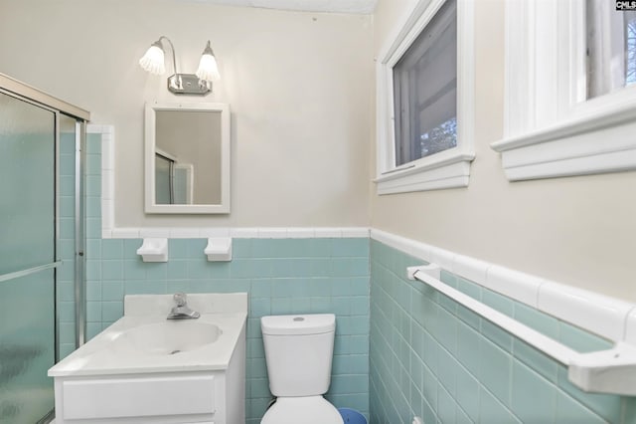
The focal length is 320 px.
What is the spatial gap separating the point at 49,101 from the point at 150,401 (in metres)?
1.32

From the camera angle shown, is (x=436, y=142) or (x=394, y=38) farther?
(x=394, y=38)

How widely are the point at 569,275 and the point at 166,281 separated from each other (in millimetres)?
1660

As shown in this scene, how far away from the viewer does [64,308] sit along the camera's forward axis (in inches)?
62.5

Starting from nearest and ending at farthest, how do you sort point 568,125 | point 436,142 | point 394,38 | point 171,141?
point 568,125 < point 436,142 < point 394,38 < point 171,141

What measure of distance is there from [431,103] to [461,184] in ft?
1.61

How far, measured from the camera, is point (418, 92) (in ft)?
4.24

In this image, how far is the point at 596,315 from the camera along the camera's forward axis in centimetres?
45

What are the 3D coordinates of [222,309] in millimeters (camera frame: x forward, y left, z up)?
(1655, 497, -502)

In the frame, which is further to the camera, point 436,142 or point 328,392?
point 328,392

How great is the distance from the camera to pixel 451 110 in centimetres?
101

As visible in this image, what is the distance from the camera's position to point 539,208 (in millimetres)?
573

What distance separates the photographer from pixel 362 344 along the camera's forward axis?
5.73ft

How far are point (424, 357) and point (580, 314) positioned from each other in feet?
2.10

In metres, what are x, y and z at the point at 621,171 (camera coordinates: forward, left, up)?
(0.43, -0.41, 0.05)

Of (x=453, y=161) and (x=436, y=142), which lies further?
(x=436, y=142)

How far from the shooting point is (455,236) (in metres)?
0.86

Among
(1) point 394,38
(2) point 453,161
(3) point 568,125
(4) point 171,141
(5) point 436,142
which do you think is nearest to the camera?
(3) point 568,125

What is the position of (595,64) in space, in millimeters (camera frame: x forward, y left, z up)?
(558, -486, 258)

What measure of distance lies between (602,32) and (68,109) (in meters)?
1.91

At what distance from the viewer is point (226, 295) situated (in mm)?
1661

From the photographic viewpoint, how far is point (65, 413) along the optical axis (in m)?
1.10

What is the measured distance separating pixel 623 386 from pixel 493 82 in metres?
0.60
